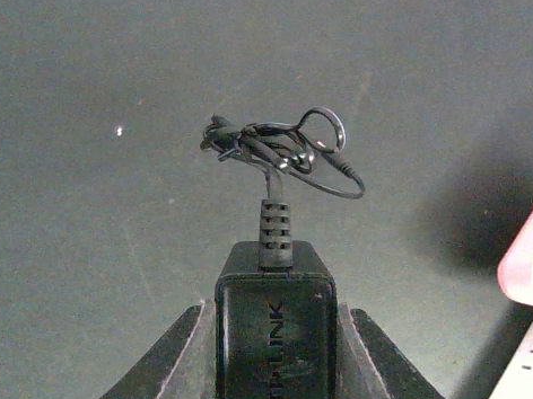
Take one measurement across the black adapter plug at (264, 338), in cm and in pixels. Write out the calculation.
Real span ≈ 2.4 cm
Endpoints: (217, 338), (335, 338)
Apparent span = 335 - 217 = 118 px
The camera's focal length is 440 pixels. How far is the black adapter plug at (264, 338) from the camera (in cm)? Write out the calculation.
Depth = focal length · real span / apparent span = 440 · 2.4 / 118 = 8.9 cm
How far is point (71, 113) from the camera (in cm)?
23.8
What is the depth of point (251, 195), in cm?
26.3
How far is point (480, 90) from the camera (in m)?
0.345
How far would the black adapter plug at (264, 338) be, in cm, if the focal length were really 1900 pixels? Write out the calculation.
Depth = focal length · real span / apparent span = 1900 · 2.4 / 118 = 38.6 cm
